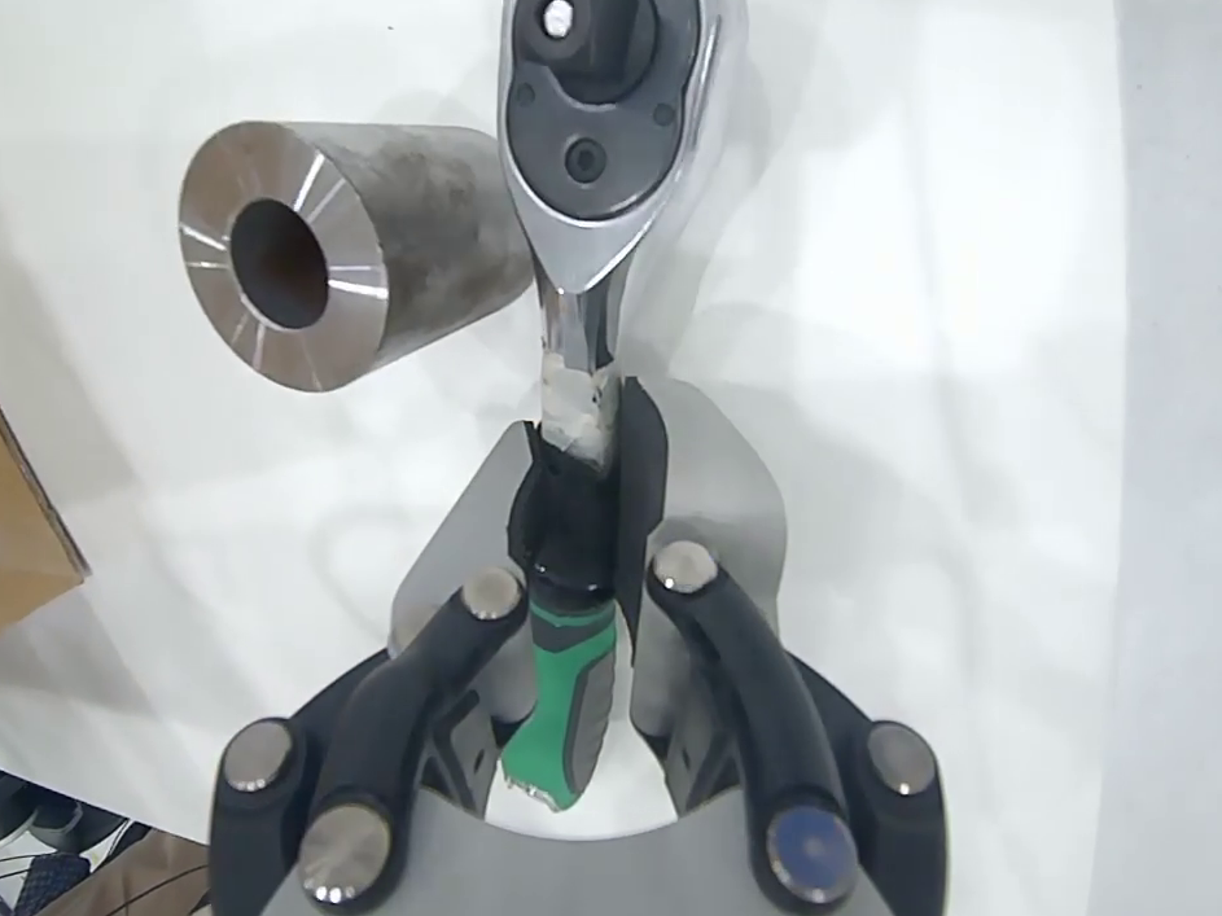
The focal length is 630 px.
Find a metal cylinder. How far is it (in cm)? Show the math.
Pixel: (334, 248)
Opposite edges: (316, 124), (388, 362)
Apparent size = sqrt((388 - 316)^2 + (362 - 124)^2) = 249 px
Physical size: about 3.4 cm
Depth = focal length * physical size / apparent size = 630 * 3.4 / 249 = 8.6 cm
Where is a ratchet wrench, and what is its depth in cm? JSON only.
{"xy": [622, 39], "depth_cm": 7.5}
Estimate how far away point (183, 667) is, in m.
0.253
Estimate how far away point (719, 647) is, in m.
0.075
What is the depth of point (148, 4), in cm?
13.8
